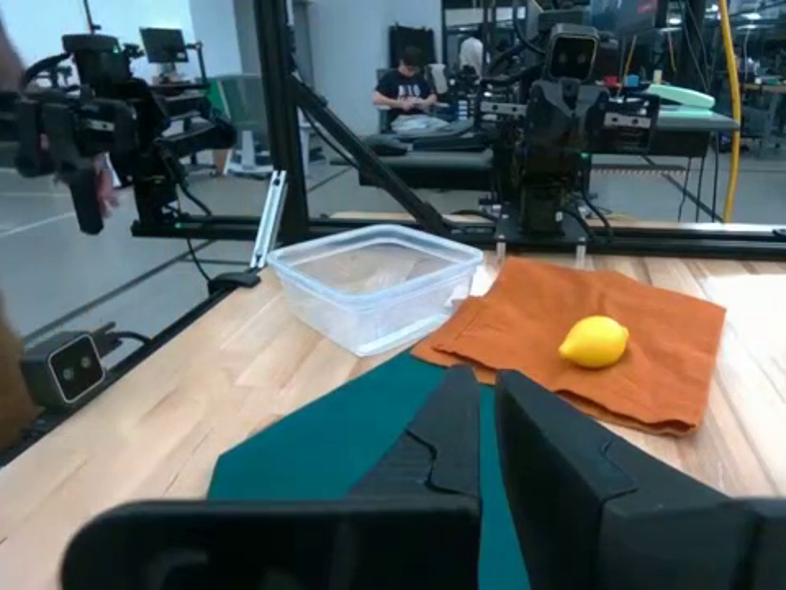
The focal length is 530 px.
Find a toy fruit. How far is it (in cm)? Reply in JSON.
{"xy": [593, 346], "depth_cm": 43.6}
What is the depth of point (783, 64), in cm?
421.1
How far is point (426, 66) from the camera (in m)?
4.222
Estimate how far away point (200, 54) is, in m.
4.103
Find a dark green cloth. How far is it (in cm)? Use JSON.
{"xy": [305, 459], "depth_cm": 35.1}
